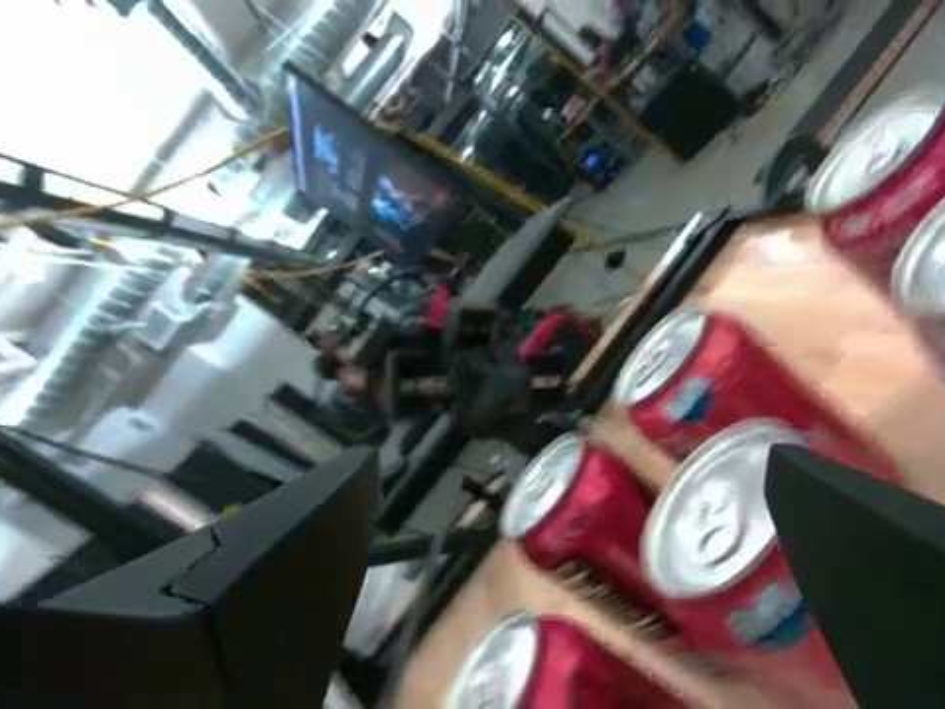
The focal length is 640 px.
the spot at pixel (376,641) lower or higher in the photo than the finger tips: lower
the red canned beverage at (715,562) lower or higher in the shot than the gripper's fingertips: lower
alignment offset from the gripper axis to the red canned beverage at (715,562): right: 39 millimeters, down: 50 millimeters
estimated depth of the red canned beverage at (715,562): 161 millimeters
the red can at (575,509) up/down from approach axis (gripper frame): down: 96 millimeters
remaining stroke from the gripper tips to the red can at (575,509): 130 millimeters
